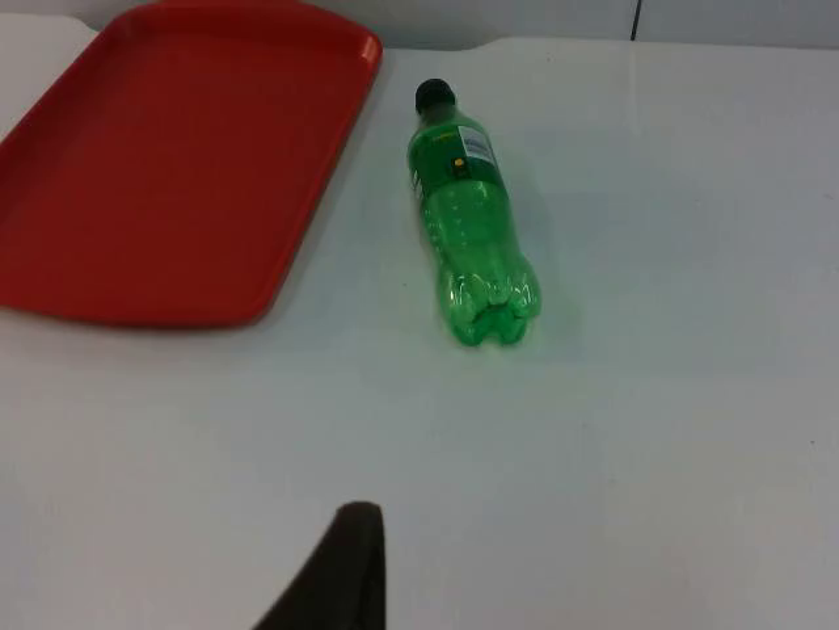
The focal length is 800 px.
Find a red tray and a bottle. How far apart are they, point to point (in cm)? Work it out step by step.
Red tray: at (164, 176), depth ≈ 60.5 cm
Bottle: at (488, 289), depth ≈ 46.5 cm
Difference in the image plane ≈ 25.0 cm
Depth difference = 60.5 − 46.5 = 14.0 cm
Distance = √(difference in the image plane² + depth difference²) = √(25.0² + 14.0²) = 28.7 cm
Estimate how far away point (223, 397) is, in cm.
47.7
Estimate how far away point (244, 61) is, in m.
0.703
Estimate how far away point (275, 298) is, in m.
0.527
